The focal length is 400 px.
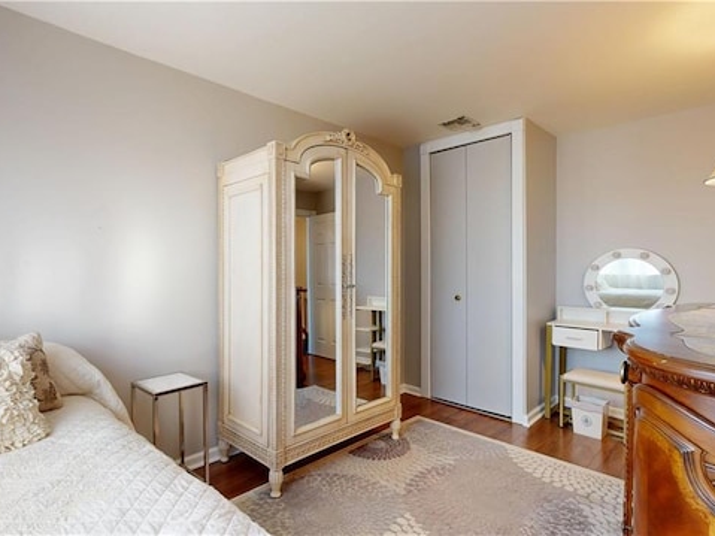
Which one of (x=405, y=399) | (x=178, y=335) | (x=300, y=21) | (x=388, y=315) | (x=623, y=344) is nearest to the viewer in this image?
(x=623, y=344)

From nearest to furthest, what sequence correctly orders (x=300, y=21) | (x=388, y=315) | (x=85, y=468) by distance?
(x=85, y=468)
(x=300, y=21)
(x=388, y=315)

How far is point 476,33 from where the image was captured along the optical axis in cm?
206

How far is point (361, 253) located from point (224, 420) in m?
1.34

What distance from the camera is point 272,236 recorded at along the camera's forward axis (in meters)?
2.08

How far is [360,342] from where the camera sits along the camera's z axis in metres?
2.63

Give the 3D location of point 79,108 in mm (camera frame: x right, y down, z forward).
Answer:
(-1393, -801, 1893)

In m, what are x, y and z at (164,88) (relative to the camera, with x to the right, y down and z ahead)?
(-1.11, -1.03, 2.22)

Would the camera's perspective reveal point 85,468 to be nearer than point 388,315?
Yes

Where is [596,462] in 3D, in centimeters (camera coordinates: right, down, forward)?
(146, 120, 266)

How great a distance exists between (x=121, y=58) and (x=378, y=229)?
1.79m

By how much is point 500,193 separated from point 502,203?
0.09 meters

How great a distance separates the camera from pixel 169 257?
2.25m

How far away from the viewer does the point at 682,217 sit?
10.8ft

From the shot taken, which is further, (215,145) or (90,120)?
(215,145)

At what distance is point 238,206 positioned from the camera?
7.52ft

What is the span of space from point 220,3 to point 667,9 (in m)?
1.99

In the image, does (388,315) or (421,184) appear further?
(421,184)

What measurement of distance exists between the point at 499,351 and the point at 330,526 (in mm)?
2074

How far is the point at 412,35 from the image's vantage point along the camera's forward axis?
6.69 feet

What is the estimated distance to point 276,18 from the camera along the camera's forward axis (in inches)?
72.7

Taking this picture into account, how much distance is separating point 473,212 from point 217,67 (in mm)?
2317

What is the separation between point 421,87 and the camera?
2.65 m
